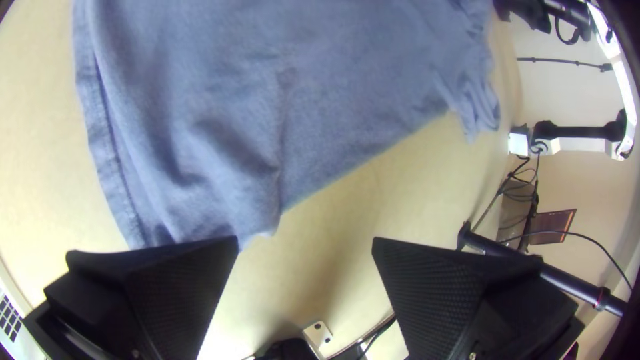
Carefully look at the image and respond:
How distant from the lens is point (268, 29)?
0.145 meters

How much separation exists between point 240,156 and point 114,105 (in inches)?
4.09

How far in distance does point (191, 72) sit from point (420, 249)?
16.7 centimetres

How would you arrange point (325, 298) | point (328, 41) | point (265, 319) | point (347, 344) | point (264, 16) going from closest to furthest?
point (264, 16) < point (328, 41) < point (265, 319) < point (325, 298) < point (347, 344)

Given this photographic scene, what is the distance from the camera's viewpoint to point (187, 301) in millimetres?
64

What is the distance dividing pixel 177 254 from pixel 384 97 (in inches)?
8.27

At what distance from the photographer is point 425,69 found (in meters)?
0.218

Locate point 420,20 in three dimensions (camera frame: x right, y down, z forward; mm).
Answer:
(145, -204, 205)

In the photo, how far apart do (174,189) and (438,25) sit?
1.191 feet

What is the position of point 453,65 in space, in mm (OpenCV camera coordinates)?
(211, -168, 243)

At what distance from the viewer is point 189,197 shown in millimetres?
150

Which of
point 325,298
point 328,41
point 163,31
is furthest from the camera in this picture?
point 325,298

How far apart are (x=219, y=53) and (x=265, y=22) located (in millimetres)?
44

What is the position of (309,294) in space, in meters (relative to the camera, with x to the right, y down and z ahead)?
(0.006, 0.111, 0.214)

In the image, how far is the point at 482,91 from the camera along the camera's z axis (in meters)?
0.285

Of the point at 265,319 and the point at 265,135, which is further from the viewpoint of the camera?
the point at 265,319

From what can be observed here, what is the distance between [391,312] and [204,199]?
308mm

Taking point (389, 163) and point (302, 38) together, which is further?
point (389, 163)

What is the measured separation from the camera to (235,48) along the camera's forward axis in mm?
139

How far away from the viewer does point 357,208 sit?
21.4 cm

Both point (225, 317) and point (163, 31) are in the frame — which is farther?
point (225, 317)

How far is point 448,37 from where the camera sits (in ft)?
0.758

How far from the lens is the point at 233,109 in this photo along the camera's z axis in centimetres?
15.0
